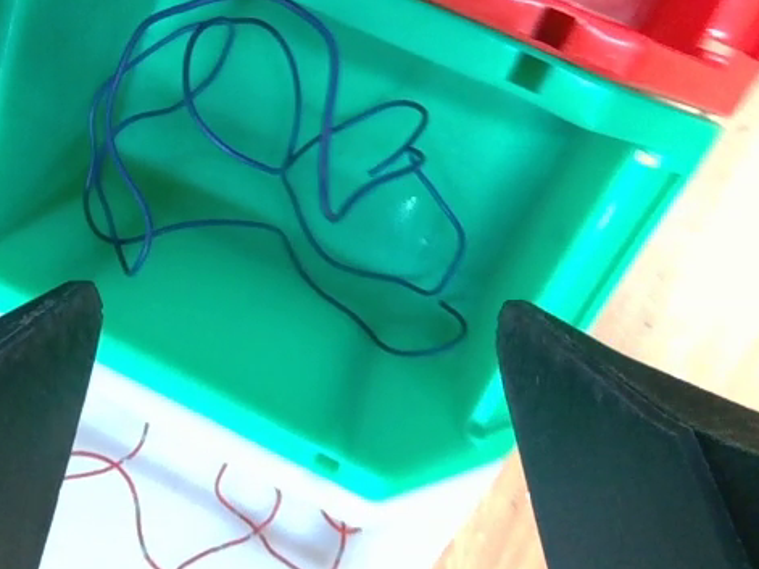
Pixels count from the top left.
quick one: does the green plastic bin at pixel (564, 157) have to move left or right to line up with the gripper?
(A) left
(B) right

(A)

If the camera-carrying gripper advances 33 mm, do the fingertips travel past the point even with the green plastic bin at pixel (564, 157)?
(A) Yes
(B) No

(B)

